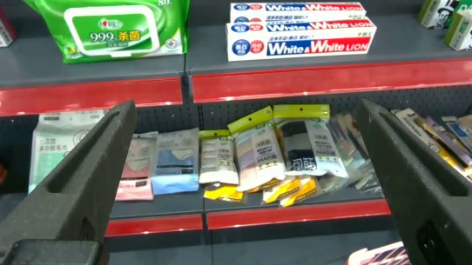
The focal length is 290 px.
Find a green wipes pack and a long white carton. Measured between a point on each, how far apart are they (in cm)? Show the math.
Green wipes pack: pixel (116, 16), depth ≈ 36.5 cm
Long white carton: pixel (265, 40), depth ≈ 38.5 cm
Gap across the image ≈ 19.3 cm
Depth gap = 38.5 − 36.5 = 2.0 cm
Distance = √(gap across the image² + depth gap²) = √(19.3² + 2.0²) = 19.4 cm
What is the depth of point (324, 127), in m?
0.74
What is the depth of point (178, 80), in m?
0.39
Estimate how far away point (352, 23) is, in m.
0.39
